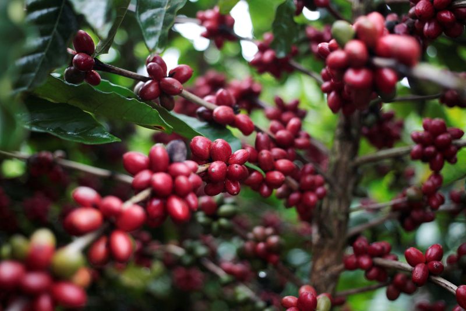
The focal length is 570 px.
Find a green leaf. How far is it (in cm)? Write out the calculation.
Location: (102, 102)
Edges: (35, 88), (172, 128)
Span in the image = √((172 - 35)² + (128 - 88)²) = 143 px
Actual span ≈ 8.4 cm
Depth = focal length × actual span / span in the image = 570 × 8.4 / 143 = 33.5 cm
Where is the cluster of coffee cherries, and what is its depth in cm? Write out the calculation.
Location: (357, 66)
Edges: (327, 101), (388, 34)
Span in the image = √((388 - 327)² + (101 - 34)²) = 91 px
Actual span ≈ 4.1 cm
Depth = focal length × actual span / span in the image = 570 × 4.1 / 91 = 25.7 cm
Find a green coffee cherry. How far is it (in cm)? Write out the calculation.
Location: (67, 262)
Edges: (52, 271), (82, 253)
Span in the image = √((82 - 52)² + (271 - 253)²) = 35 px
Actual span ≈ 1.4 cm
Depth = focal length × actual span / span in the image = 570 × 1.4 / 35 = 22.8 cm
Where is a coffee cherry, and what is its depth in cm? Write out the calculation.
Location: (69, 294)
Edges: (52, 288), (86, 301)
Span in the image = √((86 - 52)² + (301 - 288)²) = 36 px
Actual span ≈ 1.4 cm
Depth = focal length × actual span / span in the image = 570 × 1.4 / 36 = 22.2 cm
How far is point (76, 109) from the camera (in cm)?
34.1
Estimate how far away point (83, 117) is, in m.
0.338
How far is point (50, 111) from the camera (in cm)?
33.7
